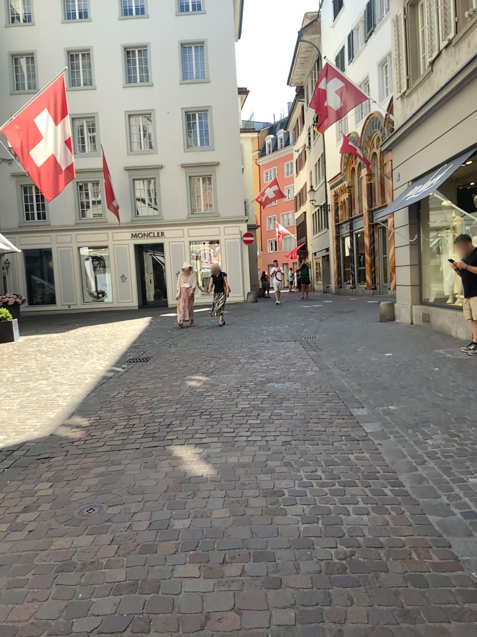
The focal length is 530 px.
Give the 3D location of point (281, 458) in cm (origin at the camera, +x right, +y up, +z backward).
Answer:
(29, -98, -368)

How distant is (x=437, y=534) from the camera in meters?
2.59

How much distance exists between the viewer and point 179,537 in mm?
2609

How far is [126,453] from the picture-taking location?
392 centimetres

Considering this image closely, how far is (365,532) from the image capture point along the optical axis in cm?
262

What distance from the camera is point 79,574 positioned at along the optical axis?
7.72 ft

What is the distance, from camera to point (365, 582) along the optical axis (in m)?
2.21

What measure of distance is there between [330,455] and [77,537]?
1785mm

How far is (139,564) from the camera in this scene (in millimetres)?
2391

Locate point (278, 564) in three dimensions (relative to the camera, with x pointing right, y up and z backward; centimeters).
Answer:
(17, -109, -234)

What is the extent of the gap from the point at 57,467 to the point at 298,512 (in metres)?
1.83

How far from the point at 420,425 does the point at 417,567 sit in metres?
2.09

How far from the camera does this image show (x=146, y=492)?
3180mm

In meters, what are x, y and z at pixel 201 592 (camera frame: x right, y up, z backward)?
(-0.16, -1.12, -2.16)

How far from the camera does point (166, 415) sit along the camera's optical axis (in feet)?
16.0
